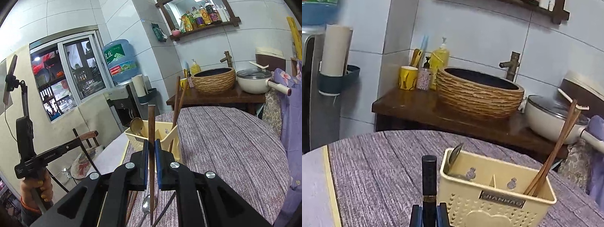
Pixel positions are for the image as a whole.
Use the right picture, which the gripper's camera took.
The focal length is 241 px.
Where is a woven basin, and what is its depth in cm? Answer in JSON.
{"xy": [481, 91], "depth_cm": 84.1}
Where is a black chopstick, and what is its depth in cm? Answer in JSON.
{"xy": [429, 183], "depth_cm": 11.1}
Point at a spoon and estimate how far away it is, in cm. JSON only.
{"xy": [454, 156], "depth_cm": 30.9}
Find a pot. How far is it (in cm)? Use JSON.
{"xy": [550, 117], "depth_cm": 81.1}
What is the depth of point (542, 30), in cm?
105.5
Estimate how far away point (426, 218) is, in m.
0.116
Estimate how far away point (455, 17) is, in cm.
111.2
